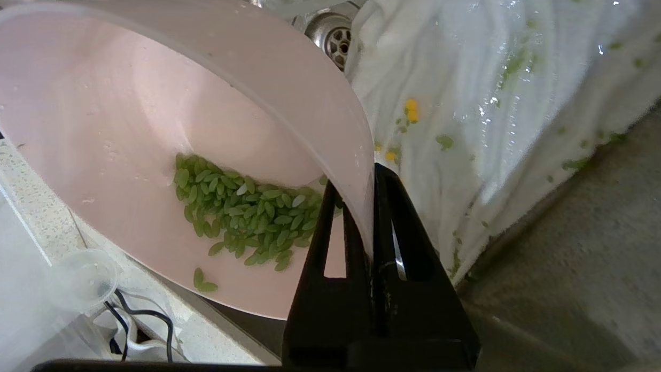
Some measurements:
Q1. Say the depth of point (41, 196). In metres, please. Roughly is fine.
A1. The camera is 0.35 metres from point (41, 196).

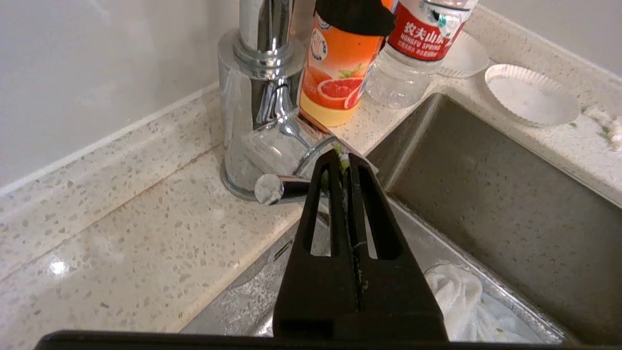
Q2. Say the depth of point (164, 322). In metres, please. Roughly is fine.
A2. The camera is 0.19 metres from point (164, 322).

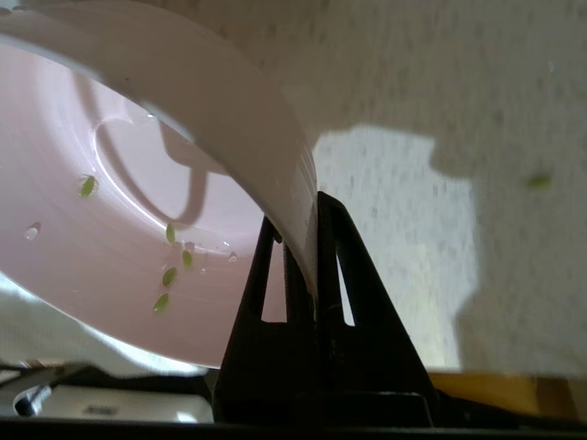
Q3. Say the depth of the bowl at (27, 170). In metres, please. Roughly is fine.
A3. The camera is 0.14 metres from the bowl at (27, 170).

